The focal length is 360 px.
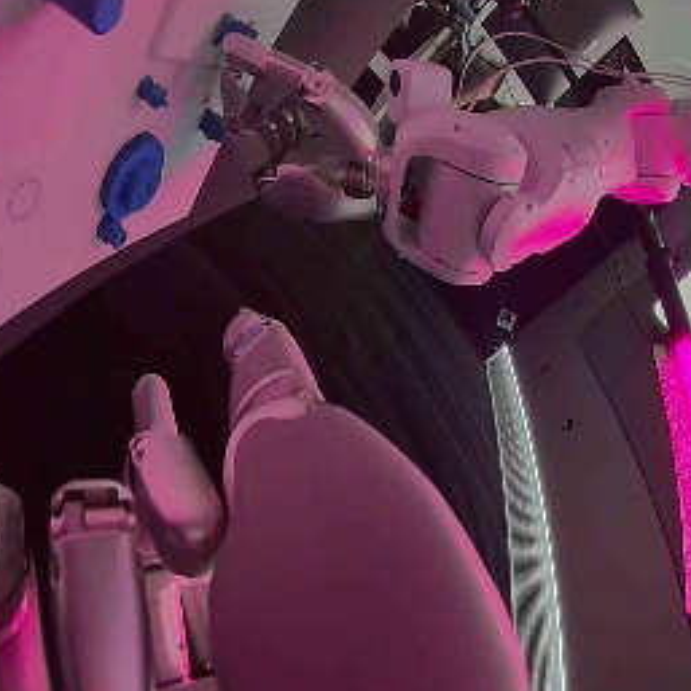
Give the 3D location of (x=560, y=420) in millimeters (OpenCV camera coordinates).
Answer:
(1294, 281, 2018)

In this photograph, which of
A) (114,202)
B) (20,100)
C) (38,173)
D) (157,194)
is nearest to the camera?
(20,100)

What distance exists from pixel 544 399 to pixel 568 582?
1.09 meters

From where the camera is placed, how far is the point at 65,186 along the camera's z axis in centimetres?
19.0

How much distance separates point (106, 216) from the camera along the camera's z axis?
25.3 centimetres

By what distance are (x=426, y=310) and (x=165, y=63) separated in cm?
210.2

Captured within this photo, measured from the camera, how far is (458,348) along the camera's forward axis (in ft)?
8.21

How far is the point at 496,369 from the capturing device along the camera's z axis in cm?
290.3

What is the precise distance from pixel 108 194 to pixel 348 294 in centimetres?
113.9

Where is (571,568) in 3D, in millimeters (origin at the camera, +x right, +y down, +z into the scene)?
(1056, 700, 1370)

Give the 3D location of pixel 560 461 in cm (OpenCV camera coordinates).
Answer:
(120.3, 42.7, 183.1)

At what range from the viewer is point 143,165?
0.25 metres

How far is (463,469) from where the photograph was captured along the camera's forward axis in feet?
5.12

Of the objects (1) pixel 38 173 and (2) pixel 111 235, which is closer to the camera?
(1) pixel 38 173

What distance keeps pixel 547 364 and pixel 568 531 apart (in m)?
1.15

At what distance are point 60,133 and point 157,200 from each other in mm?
174

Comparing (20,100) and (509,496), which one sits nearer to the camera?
(20,100)

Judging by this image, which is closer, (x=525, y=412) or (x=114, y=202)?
(x=114, y=202)

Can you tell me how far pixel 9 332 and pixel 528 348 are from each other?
10.030 feet

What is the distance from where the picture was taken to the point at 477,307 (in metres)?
2.99

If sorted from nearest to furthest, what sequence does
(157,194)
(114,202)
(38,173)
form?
(38,173), (114,202), (157,194)

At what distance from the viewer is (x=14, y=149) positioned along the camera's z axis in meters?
0.13

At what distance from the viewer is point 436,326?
2.26 metres
